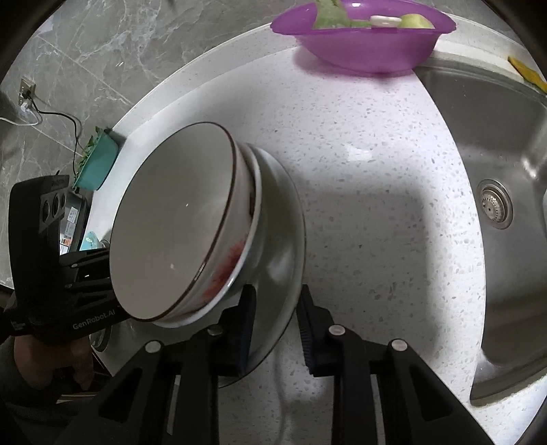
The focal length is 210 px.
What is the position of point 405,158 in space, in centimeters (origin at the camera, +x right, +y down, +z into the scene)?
(10.7, -5.9, 13.6)

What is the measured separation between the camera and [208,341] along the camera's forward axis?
2.69 inches

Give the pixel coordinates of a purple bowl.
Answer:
(365, 38)

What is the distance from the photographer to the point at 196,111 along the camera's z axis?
0.309 metres

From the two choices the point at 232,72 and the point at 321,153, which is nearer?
the point at 321,153

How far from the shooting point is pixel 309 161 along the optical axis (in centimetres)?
17.3

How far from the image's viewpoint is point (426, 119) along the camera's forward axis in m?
0.135

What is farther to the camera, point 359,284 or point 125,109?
point 125,109

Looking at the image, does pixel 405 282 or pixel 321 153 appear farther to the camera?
pixel 321 153

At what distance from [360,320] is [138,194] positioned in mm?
189

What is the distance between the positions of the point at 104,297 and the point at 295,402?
0.673 feet

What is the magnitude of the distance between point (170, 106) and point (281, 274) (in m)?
0.496

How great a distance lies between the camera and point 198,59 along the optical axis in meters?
0.297

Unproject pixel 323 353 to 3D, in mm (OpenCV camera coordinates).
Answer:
(19, 45, 67)

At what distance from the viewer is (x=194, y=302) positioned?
0.094 meters

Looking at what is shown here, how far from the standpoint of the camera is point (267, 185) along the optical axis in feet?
0.412

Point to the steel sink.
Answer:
[495, 170]

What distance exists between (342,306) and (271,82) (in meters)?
0.293

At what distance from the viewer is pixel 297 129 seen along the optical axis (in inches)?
7.58
